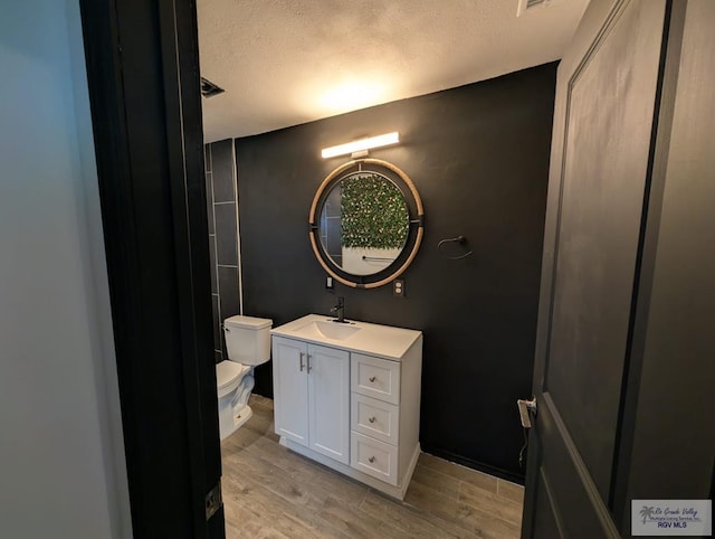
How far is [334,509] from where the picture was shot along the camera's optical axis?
4.97ft

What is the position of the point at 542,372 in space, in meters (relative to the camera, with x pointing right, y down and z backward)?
(0.62, 0.35, -0.93)

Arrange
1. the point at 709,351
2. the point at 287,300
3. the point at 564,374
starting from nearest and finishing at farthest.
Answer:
the point at 709,351
the point at 564,374
the point at 287,300

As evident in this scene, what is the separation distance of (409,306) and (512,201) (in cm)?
88

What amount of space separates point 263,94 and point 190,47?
1407 millimetres

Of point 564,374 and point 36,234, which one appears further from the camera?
point 564,374

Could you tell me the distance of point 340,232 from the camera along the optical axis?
208cm

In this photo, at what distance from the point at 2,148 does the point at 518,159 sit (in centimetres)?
184

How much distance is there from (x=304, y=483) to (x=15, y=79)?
6.67ft

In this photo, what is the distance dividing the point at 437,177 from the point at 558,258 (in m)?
1.05

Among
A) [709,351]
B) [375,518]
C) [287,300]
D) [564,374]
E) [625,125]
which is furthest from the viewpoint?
[287,300]

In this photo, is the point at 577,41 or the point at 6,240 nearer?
the point at 6,240

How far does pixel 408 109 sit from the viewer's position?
5.78 feet

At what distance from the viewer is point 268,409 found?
7.93 ft

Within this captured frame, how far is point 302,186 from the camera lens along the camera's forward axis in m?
2.20

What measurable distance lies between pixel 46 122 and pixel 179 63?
211 millimetres

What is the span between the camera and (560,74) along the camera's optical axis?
0.92 m

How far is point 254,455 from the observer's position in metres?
1.90

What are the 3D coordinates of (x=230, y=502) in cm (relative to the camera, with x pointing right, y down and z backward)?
(-71, 131, -156)

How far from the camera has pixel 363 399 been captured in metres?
1.60

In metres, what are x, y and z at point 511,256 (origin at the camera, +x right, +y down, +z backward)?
(0.88, -0.07, -1.59)

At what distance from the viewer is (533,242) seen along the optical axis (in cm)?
153
